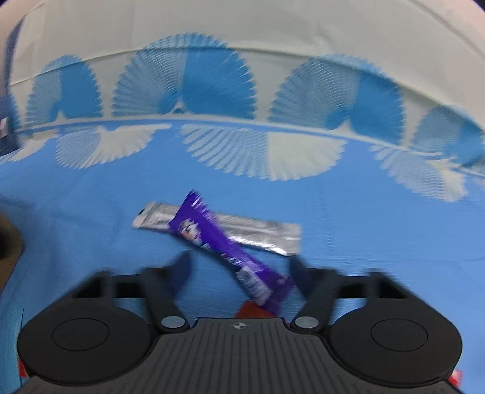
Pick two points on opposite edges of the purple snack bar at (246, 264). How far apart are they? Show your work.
Physical size ≈ 11.6 cm
Opposite edges: (179, 207), (285, 297)
Size in the image = sqrt((285 - 179)^2 + (297 - 207)^2) = 139 px
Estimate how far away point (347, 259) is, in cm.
19.6
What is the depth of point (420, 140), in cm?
36.2
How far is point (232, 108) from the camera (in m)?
0.374
